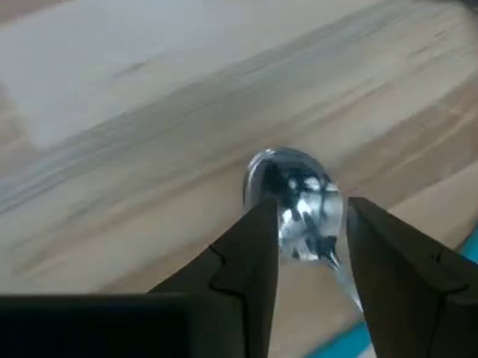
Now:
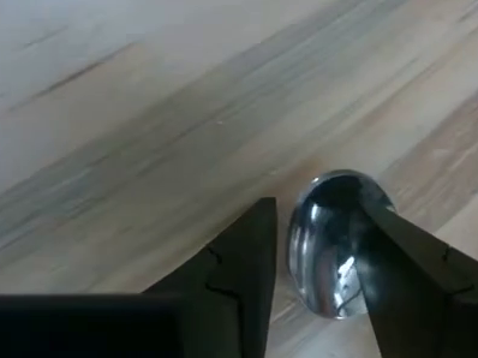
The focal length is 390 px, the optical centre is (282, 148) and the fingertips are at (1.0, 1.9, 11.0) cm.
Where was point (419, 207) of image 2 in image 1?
[363, 192]
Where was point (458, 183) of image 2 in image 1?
[402, 179]
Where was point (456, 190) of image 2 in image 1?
[400, 185]
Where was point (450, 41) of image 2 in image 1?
[402, 69]
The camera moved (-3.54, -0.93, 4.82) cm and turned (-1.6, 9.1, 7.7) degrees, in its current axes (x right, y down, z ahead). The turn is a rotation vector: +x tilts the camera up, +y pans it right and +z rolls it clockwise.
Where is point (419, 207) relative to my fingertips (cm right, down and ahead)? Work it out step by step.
Match in image 1: (363, 192)
Lens distortion: small
With the camera's turn undone = (363, 192) rotated by (1.6, -9.1, -7.7) degrees = (304, 173)
Parallax in x = 304 - 419 = -115 px
Pixels from centre = 304 - 282 = 22 px
Depth = (focal length × move right - pixels from centre × move ahead) / parallax = (390 × (-3.54) - 22 × 4.82) / (-115) = (-1380.6 - 106.04) / (-115) = -1486.64 / (-115) = 12.9 cm
Right of the camera = (x - centre x) × depth / focal length = (419 - 282) × 12.9 / 390 = 4.5 cm
Down from the camera = (y - centre y) × depth / focal length = (207 - 148) × 12.9 / 390 = 2.0 cm
From the fingertips = (right, down, depth) - fingertips = (4.5, 2.0, 12.9) - (1.0, 1.9, 11.0) = (3.5, 0.1, 1.9) cm
Between the fingers? no
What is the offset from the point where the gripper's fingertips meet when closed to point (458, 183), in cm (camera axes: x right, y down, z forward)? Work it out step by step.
Match in image 1: (402, 179)
Lens distortion: small
With the camera's turn undone = (402, 179) rotated by (1.6, -9.1, -7.7) degrees = (339, 155)
Parallax in x = 339 - 458 = -119 px
Pixels from centre = 339 - 282 = 57 px
Depth = (focal length × move right - pixels from centre × move ahead) / parallax = (390 × (-3.54) - 57 × 4.82) / (-119) = (-1380.6 - 274.74) / (-119) = -1655.34 / (-119) = 13.9 cm
Right of the camera = (x - centre x) × depth / focal length = (458 - 282) × 13.9 / 390 = 6.3 cm
Down from the camera = (y - centre y) × depth / focal length = (183 - 148) × 13.9 / 390 = 1.2 cm
From the fingertips = (right, down, depth) - fingertips = (6.3, 1.2, 13.9) - (1.0, 1.9, 11.0) = (5.3, -0.7, 2.9) cm
Between the fingers? no
